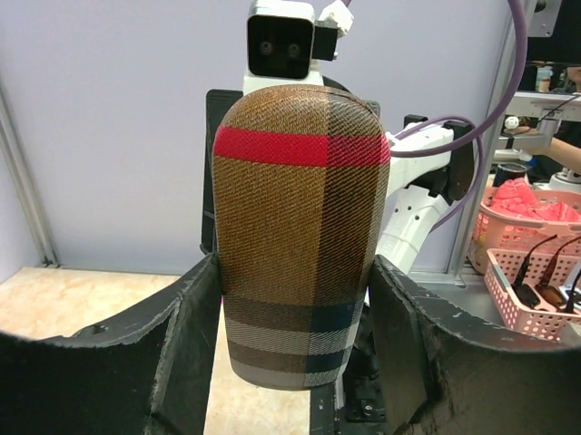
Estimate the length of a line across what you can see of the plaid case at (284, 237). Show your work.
True size ~ 5.9 cm
Opposite edges: (217, 237), (377, 237)
Size in pixels = 377 - 217 = 160 px
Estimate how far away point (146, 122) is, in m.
0.754
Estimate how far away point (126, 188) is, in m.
0.825
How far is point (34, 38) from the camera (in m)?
0.694
